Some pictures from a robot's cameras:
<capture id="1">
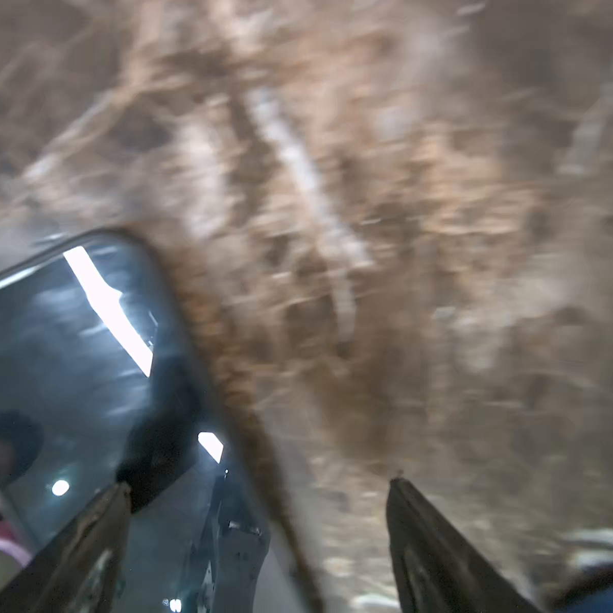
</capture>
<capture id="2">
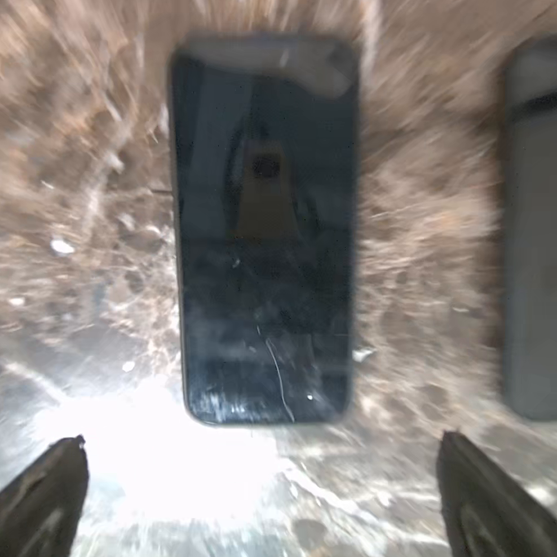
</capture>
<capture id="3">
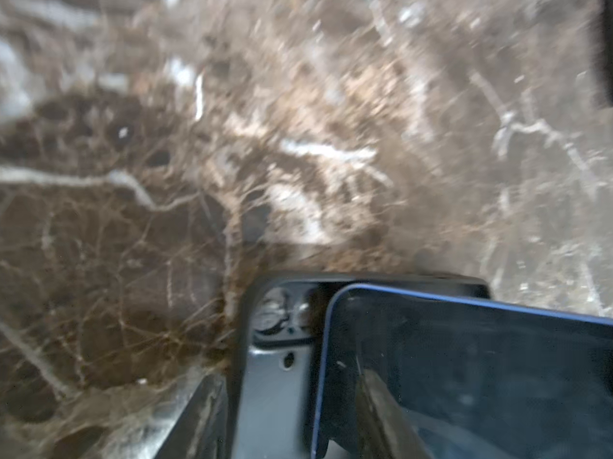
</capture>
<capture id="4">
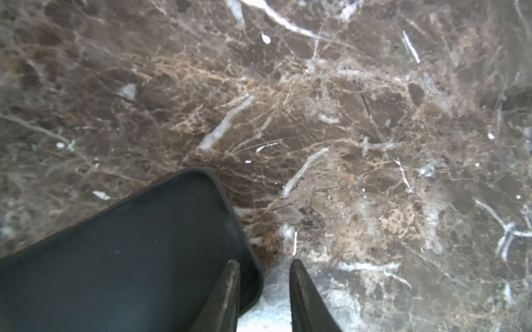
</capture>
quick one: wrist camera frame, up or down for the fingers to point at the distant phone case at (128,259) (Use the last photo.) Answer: up
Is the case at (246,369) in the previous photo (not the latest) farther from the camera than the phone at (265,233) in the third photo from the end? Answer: no
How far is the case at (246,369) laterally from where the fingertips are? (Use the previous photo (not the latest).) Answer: left by 13 mm
